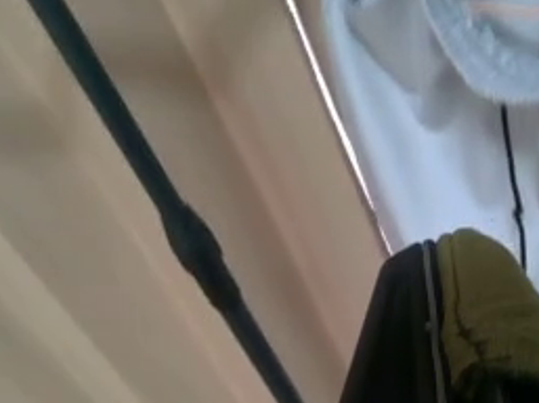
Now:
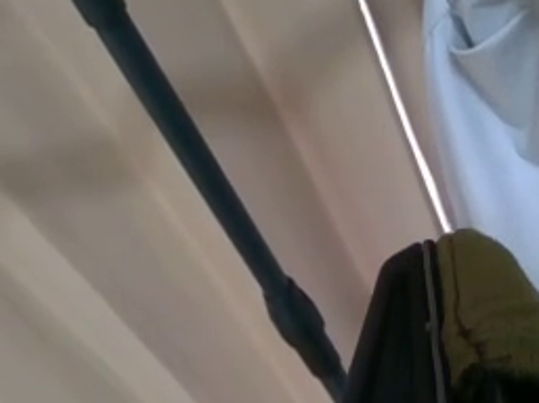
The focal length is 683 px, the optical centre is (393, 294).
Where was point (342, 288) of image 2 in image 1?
[272, 269]
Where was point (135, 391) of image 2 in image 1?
[67, 376]
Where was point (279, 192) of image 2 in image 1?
[204, 165]
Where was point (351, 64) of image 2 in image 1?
[270, 39]
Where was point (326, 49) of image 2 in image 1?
[241, 22]
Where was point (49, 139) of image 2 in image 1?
out of view
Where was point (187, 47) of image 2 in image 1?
[110, 15]
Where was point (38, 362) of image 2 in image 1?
out of view
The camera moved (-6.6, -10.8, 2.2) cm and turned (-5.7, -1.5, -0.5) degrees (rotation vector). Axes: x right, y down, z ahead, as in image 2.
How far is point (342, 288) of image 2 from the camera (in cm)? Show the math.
Same point in image 1: (272, 269)
Lens distortion: small
With the camera's turn undone = (272, 269) rotated by (5.7, 1.5, 0.5) degrees = (290, 200)
Shift in y = 200 - 288 = -88 px
Pixels from centre = 200 - 294 = -94 px
Depth = (focal length * move down - pixels from centre * move ahead) / shift = (683 * (-10.8) - (-94) * 2.2) / (-88) = (-7376.4 - (-206.8)) / (-88) = -7169.6 / (-88) = 81.5 cm
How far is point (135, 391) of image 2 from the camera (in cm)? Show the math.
Same point in image 1: (67, 376)
Lens distortion: small
With the camera's turn undone = (67, 376) rotated by (5.7, 1.5, 0.5) degrees = (90, 304)
Shift in y = 304 - 391 = -87 px
Pixels from centre = 304 - 294 = 10 px
Depth = (focal length * move down - pixels from centre * move ahead) / shift = (683 * (-10.8) - 10 * 2.2) / (-87) = (-7376.4 - 22) / (-87) = -7398.4 / (-87) = 85.0 cm
